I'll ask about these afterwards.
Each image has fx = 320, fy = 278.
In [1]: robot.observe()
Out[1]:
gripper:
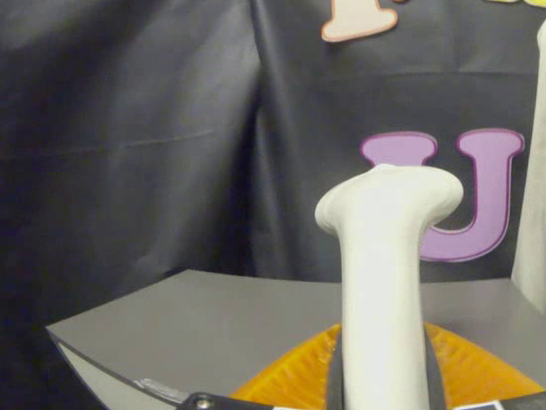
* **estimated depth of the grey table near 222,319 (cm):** 34.7
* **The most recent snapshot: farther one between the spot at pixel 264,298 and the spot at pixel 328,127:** spot at pixel 328,127
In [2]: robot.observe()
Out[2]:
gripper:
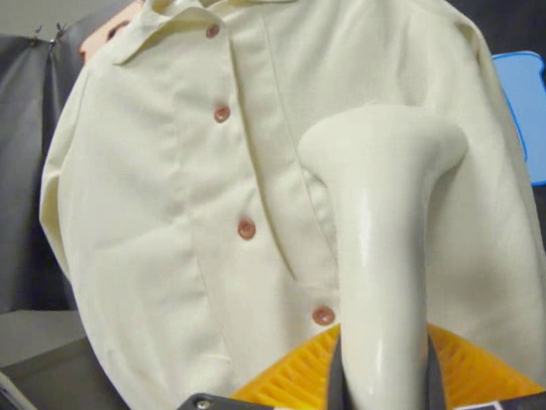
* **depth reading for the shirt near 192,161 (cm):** 24.6
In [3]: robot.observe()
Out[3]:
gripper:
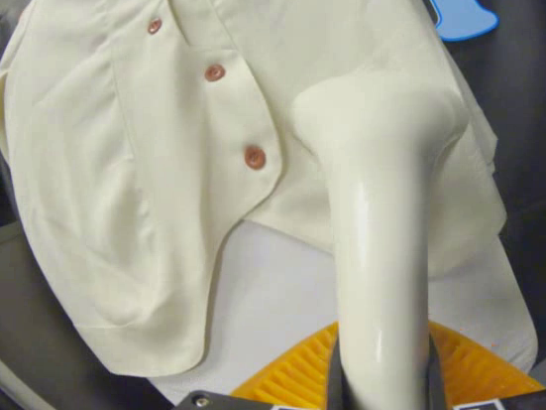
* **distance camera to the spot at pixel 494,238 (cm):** 18.2
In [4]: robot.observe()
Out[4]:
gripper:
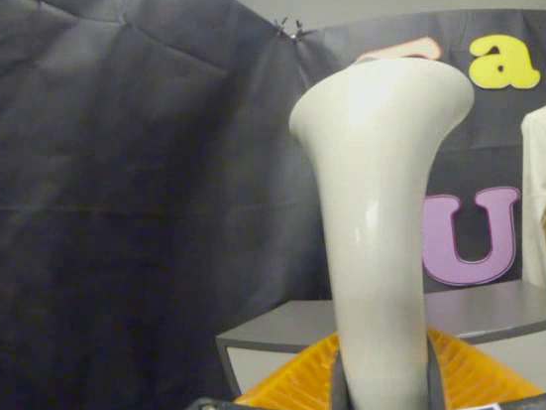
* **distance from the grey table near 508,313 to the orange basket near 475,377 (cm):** 36.7
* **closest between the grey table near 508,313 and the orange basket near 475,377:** orange basket
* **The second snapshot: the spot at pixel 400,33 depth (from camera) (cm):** 21.4
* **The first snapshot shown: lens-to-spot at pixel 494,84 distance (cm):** 48.3
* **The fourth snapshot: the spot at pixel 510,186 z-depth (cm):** 70.5
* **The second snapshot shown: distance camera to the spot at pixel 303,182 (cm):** 21.4
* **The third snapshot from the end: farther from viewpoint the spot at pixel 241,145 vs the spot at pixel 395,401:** spot at pixel 241,145
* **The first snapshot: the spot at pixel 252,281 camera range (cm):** 47.4
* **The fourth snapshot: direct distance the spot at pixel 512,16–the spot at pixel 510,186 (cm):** 76.4
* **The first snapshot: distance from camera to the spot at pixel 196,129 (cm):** 59.3
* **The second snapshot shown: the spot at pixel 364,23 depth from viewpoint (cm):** 22.2
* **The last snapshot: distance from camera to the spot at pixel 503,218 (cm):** 69.6
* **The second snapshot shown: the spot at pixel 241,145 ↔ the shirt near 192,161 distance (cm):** 4.4
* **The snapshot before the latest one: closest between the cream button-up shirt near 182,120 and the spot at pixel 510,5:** cream button-up shirt near 182,120
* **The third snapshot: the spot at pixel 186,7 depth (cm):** 21.4
